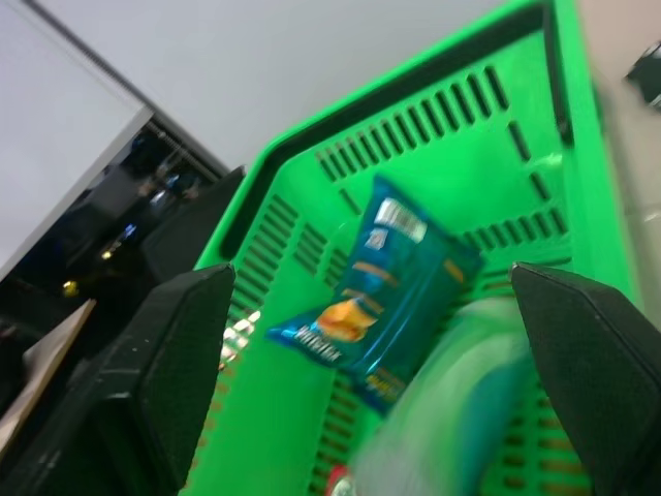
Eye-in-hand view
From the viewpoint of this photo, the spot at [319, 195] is 0.379 metres away.
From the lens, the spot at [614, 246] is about 0.127 metres away.
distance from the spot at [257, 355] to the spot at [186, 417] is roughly 0.241 metres
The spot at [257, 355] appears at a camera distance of 0.306 metres.
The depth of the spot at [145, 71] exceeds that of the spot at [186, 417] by 0.742 metres.
